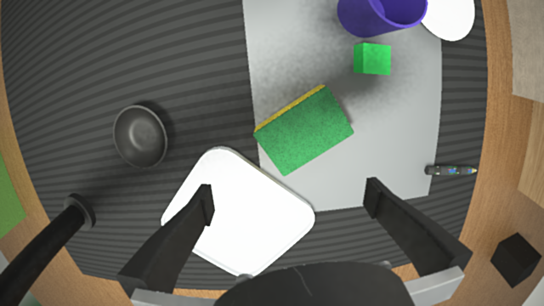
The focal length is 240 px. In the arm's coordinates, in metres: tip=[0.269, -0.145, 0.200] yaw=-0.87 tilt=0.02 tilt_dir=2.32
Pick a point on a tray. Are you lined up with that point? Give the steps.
Tray: pixel (244, 212)
Where the gripper would land: (282, 123)
Error right in the image ~ -0.062 m
Error up in the image ~ -0.156 m
Image right, in the arm's axes = (cos(yaw), sin(yaw)) = (cos(-0.87), sin(-0.87)) = (0.645, -0.764)
Image up, in the arm's axes = (-sin(yaw), cos(yaw)) = (0.764, 0.645)
Move = error right * image right + error up * image up = -0.062 * (0.645, -0.764) + (-0.156) * (0.764, 0.645) = (-0.159, -0.053) m
Target = tip + move = (0.269, -0.145) + (-0.159, -0.053) = (0.110, -0.198) m
Length of the move = sqrt((-0.159)**2 + (-0.053)**2) = 0.168 m
Lined up (within 0.02 m)? 0.168 >= 0.02, so no
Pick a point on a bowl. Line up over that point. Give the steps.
Bowl: pixel (139, 137)
Where the gripper would land: (282, 123)
Error right in the image ~ -0.225 m
Error up in the image ~ -0.020 m
Image right, in the arm's axes = (cos(yaw), sin(yaw)) = (cos(-0.87), sin(-0.87)) = (0.645, -0.764)
Image up, in the arm's axes = (-sin(yaw), cos(yaw)) = (0.764, 0.645)
Move = error right * image right + error up * image up = -0.225 * (0.645, -0.764) + (-0.020) * (0.764, 0.645) = (-0.160, 0.159) m
Target = tip + move = (0.269, -0.145) + (-0.160, 0.159) = (0.109, 0.014) m
Length of the move = sqrt((-0.160)**2 + 0.159**2) = 0.226 m
Already lined up (within 0.02 m)? 0.226 >= 0.02, so no
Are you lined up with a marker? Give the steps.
Marker: pixel (449, 170)
Where the gripper would land: (282, 123)
Error right in the image ~ 0.299 m
Error up in the image ~ -0.086 m
Image right, in the arm's axes = (cos(yaw), sin(yaw)) = (cos(-0.87), sin(-0.87)) = (0.645, -0.764)
Image up, in the arm's axes = (-sin(yaw), cos(yaw)) = (0.764, 0.645)
Move = error right * image right + error up * image up = 0.299 * (0.645, -0.764) + (-0.086) * (0.764, 0.645) = (0.127, -0.284) m
Target = tip + move = (0.269, -0.145) + (0.127, -0.284) = (0.396, -0.429) m
Length of the move = sqrt(0.127**2 + (-0.284)**2) = 0.311 m
Lined up (within 0.02 m)? 0.311 >= 0.02, so no
